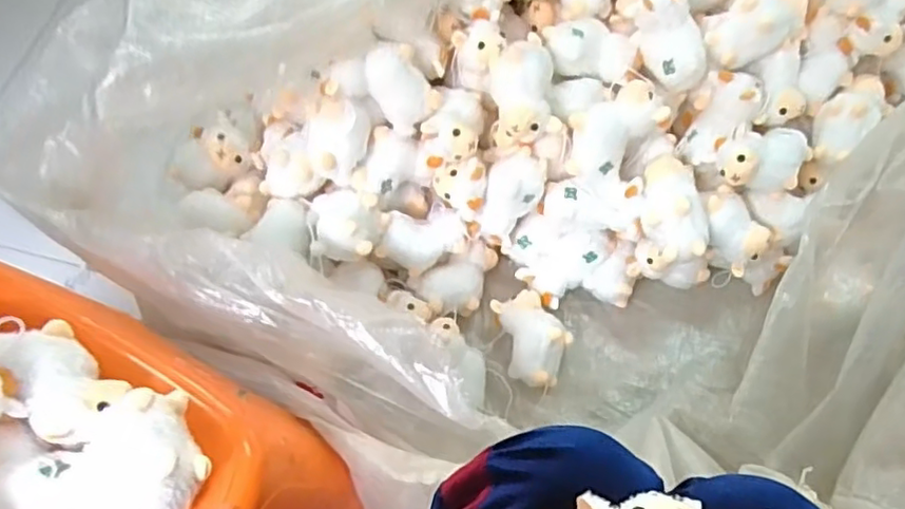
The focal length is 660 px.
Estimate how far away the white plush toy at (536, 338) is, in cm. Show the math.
Edge pixels: (523, 289), (550, 387)
Physical span ~ 12.7 cm
Span in pixels = sqrt((550 - 523)**2 + (387 - 289)**2) = 102 px
Distance from the camera = focal length * physical span / span in pixels = 660 * 12.7 / 102 = 82.2 cm
